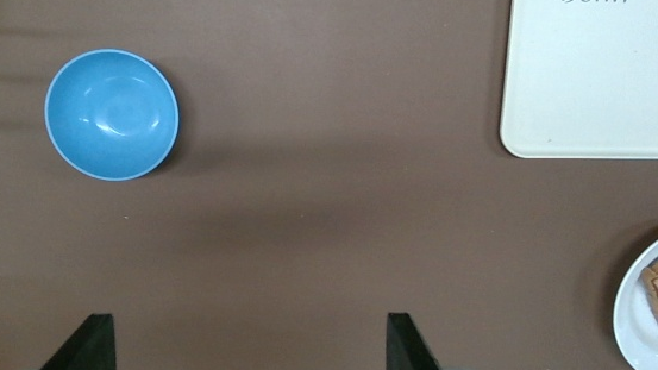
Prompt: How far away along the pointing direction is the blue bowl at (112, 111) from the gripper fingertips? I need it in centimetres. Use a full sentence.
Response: The forward distance from the fingertips along the tool axis to the blue bowl at (112, 111) is 35.2 cm.

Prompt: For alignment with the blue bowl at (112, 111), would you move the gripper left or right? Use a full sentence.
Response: Relative to the end effector, the blue bowl at (112, 111) falls on the left.

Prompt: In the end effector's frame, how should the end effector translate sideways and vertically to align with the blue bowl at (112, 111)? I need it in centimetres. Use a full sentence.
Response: In the gripper frame, pointing the fingers straight at the blue bowl at (112, 111) calls for a shift of 17.7 cm left and 7.4 cm up.

